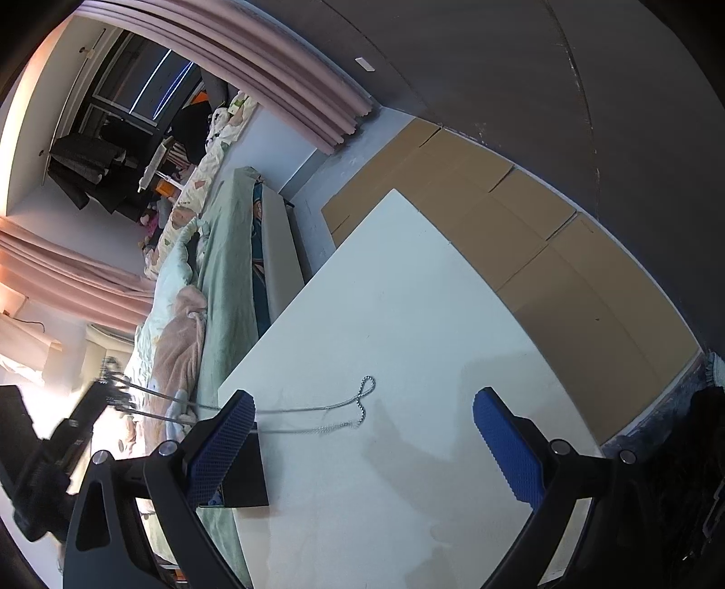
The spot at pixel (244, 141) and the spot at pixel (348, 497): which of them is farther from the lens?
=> the spot at pixel (244, 141)
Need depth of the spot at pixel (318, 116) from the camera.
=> 125.1 cm
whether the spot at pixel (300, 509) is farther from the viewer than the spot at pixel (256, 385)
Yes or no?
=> no
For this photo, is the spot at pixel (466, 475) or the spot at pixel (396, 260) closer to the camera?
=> the spot at pixel (466, 475)
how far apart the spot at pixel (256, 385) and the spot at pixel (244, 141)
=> 157.9 cm
